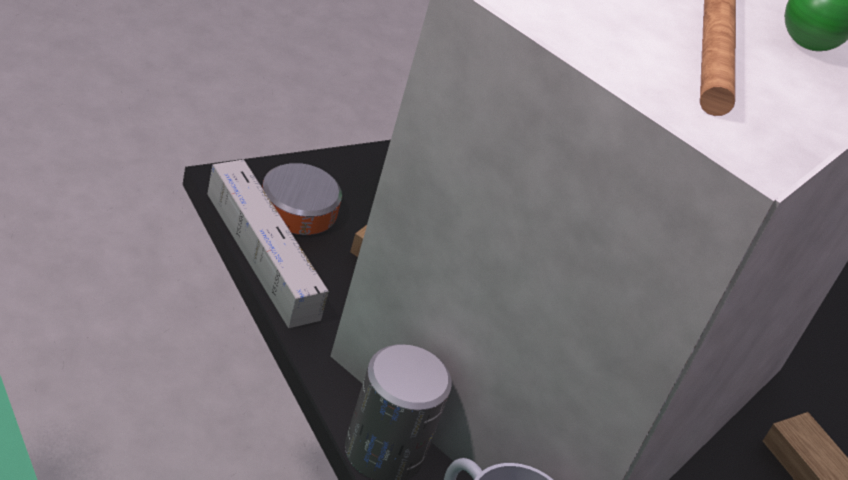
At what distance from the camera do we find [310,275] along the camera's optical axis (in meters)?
1.29

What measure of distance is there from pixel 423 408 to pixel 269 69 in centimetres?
185.6

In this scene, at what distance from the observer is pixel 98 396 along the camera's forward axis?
209.2cm

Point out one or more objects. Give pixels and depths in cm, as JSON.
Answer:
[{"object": "can", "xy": [303, 197], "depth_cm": 138.2}]

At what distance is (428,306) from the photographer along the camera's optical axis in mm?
1149

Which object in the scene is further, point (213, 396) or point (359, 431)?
point (213, 396)

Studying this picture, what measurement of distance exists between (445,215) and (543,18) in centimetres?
19.4

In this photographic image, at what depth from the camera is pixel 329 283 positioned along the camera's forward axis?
53.01 inches

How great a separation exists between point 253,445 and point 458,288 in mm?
1063

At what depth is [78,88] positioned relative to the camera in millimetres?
2654

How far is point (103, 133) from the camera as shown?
2.57 m

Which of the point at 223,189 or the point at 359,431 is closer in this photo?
the point at 359,431

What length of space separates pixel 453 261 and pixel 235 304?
1.26 metres

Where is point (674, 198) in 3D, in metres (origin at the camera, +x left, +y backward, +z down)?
(-0.178, -0.931, -0.029)

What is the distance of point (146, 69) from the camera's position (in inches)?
108.42

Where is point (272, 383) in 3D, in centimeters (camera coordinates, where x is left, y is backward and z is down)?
(25.4, -219.8, 24.1)

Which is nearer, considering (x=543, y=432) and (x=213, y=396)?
(x=543, y=432)

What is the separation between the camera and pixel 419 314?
3.810 feet
